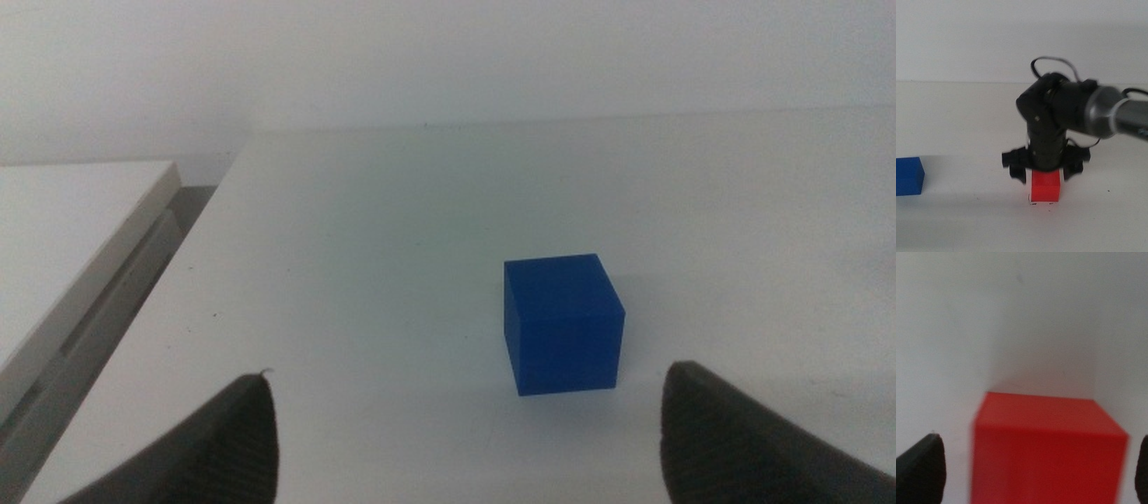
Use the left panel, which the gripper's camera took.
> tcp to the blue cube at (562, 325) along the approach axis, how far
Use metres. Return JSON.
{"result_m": 0.159}
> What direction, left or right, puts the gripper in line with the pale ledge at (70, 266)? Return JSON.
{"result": "left"}
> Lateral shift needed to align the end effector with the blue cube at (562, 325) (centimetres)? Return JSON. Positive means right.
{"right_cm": 4.9}
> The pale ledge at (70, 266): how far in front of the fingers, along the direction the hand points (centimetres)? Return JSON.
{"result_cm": 30.1}
